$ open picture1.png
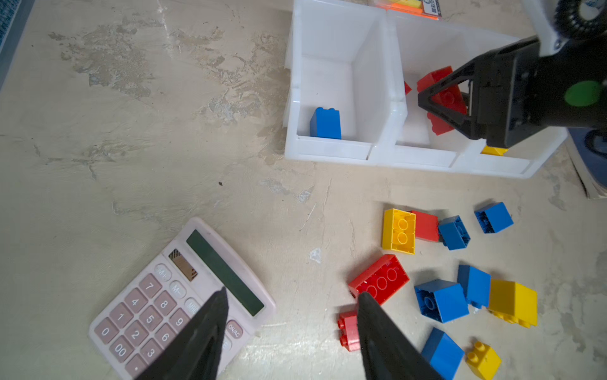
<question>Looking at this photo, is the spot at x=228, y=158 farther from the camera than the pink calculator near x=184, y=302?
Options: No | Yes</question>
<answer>Yes</answer>
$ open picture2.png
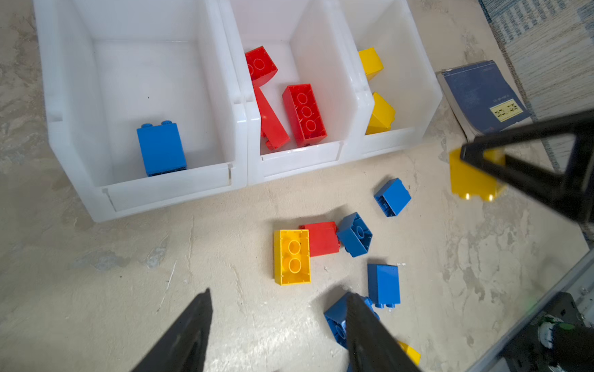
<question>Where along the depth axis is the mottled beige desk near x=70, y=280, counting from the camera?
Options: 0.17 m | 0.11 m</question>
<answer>0.17 m</answer>
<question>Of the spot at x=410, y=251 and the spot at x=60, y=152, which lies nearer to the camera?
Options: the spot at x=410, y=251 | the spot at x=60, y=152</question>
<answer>the spot at x=60, y=152</answer>
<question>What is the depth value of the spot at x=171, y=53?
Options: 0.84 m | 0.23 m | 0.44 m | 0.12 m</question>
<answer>0.23 m</answer>
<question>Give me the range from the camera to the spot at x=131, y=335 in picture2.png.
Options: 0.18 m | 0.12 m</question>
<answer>0.18 m</answer>
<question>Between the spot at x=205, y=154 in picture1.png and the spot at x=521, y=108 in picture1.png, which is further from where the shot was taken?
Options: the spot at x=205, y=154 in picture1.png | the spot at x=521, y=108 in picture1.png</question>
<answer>the spot at x=205, y=154 in picture1.png</answer>
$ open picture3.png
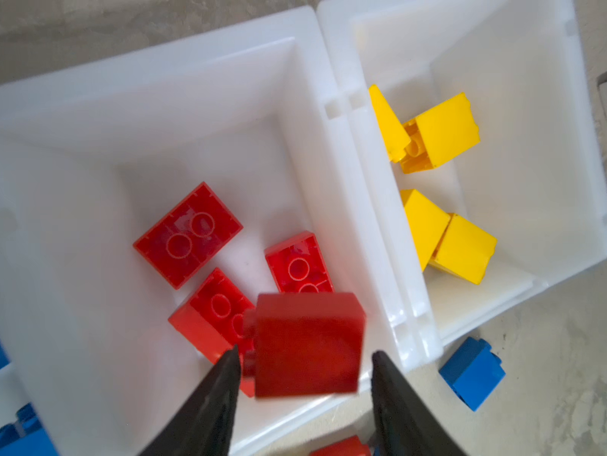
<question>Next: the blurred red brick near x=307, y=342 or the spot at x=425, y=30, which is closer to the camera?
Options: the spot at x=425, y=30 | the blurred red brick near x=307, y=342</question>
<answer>the blurred red brick near x=307, y=342</answer>
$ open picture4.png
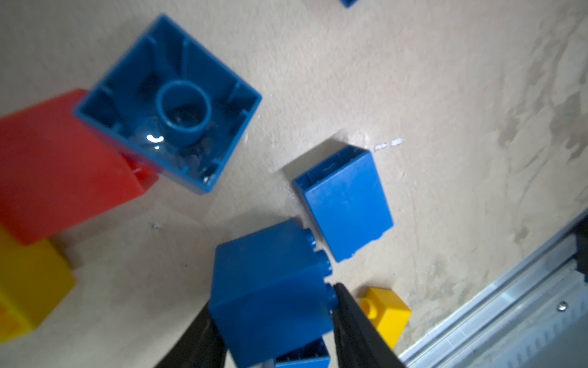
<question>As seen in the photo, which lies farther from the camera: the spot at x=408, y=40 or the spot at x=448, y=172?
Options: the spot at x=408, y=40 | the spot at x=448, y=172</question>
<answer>the spot at x=448, y=172</answer>
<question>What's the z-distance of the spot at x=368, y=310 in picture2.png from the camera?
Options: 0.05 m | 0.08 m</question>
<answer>0.08 m</answer>
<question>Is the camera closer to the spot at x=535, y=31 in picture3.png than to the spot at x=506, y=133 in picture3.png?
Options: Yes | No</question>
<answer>Yes</answer>
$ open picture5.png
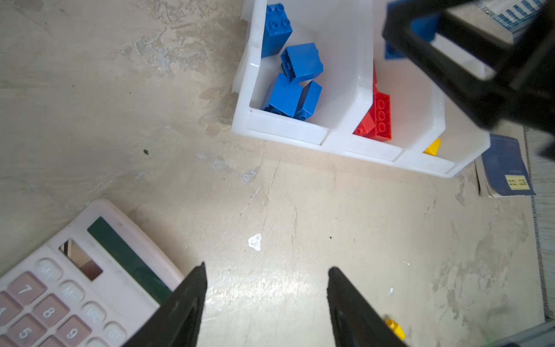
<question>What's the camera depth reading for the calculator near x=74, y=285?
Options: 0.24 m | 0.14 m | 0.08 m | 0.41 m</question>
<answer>0.14 m</answer>
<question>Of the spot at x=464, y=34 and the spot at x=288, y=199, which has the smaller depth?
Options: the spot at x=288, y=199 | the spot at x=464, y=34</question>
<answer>the spot at x=464, y=34</answer>
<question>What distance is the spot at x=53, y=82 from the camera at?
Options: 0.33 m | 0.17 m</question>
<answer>0.17 m</answer>
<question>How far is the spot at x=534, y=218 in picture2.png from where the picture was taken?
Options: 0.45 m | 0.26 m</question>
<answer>0.45 m</answer>
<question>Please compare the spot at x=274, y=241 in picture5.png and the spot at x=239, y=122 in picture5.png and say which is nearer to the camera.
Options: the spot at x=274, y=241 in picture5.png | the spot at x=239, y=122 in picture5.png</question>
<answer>the spot at x=239, y=122 in picture5.png</answer>
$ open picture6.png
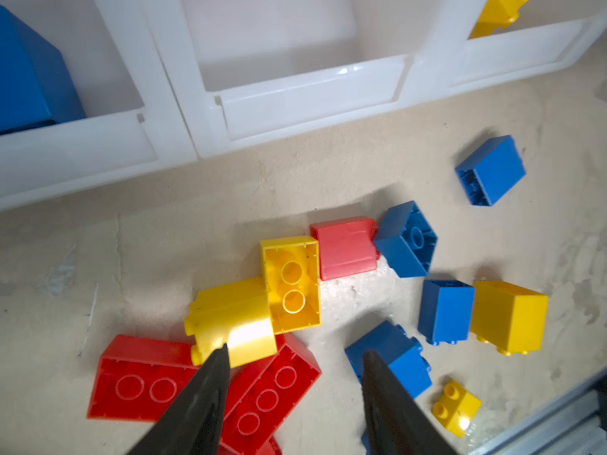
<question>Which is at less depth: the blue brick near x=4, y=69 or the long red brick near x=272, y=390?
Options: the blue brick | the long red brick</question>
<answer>the blue brick</answer>
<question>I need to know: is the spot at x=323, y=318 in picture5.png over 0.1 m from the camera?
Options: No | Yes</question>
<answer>Yes</answer>
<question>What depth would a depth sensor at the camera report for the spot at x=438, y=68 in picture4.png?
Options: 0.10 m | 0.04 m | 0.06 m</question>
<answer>0.10 m</answer>
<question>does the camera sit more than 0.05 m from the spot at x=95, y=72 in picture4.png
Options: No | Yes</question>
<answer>Yes</answer>
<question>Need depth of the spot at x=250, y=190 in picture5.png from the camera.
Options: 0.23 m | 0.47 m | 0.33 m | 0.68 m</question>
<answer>0.23 m</answer>
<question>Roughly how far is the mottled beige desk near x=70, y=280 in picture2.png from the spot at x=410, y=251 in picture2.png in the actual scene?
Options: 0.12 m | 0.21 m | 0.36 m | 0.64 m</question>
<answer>0.36 m</answer>
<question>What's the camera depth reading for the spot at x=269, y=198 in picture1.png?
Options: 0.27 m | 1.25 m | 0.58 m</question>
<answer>0.27 m</answer>
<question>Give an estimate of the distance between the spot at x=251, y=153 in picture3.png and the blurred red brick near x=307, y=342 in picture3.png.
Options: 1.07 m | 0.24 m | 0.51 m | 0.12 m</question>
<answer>0.12 m</answer>
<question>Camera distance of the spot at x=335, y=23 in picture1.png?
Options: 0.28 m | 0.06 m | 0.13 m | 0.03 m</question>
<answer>0.28 m</answer>
